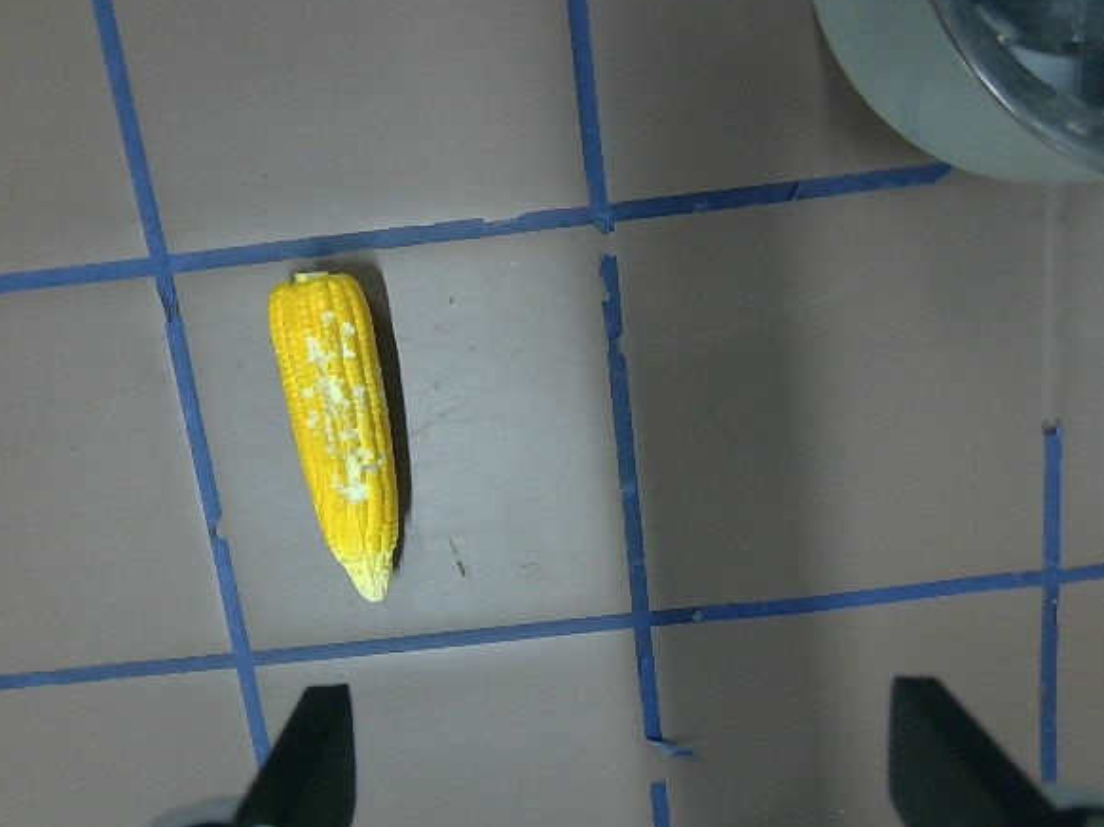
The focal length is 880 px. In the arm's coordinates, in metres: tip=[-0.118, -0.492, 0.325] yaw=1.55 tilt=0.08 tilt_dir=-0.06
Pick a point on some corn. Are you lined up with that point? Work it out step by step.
Corn: at (323, 340)
Spot straight below the gripper: (574, 378)
Error right in the picture ≈ -0.124 m
Error up in the picture ≈ 0.029 m
Picture right, in the arm's axes = (cos(yaw), sin(yaw)) = (cos(1.55), sin(1.55)) = (0.021, 1.000)
Picture up, in the arm's axes = (-sin(yaw), cos(yaw)) = (-1.000, 0.021)
Move = error right * picture right + error up * picture up = -0.124 * (0.021, 1.000) + 0.029 * (-1.000, 0.021) = (-0.032, -0.123) m
Target = tip + move = (-0.118, -0.492) + (-0.032, -0.123) = (-0.150, -0.615) m
Distance to move = sqrt((-0.032)^2 + (-0.123)^2) = 0.127 m
Lined up (within 0.02 m)? 0.127 >= 0.02, so no
